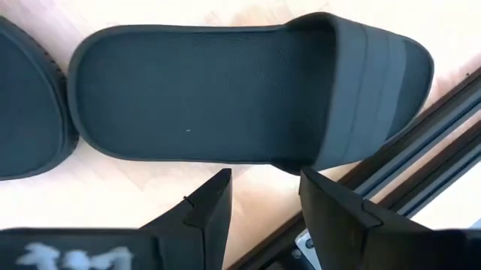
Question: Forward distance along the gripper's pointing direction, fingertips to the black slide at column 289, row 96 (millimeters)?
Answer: 83

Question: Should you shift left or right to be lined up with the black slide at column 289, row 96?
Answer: right

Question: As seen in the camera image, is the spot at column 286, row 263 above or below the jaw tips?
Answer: below

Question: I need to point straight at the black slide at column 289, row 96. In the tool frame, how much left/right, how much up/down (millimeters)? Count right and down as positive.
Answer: (25, -20)

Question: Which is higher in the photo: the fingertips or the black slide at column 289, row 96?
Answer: the black slide at column 289, row 96

